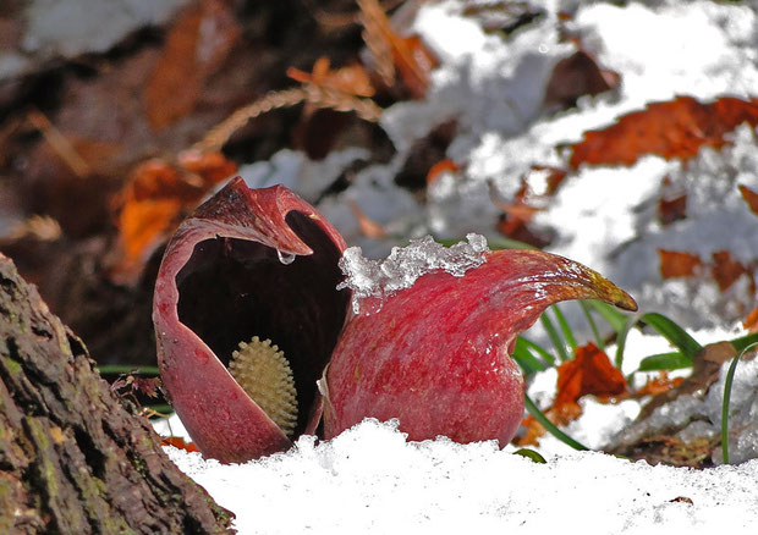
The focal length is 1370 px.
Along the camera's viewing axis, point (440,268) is 45.7 centimeters out.
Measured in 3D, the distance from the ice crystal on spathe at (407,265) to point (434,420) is 5.3 centimeters.
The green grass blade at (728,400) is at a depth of 49.8 centimeters.
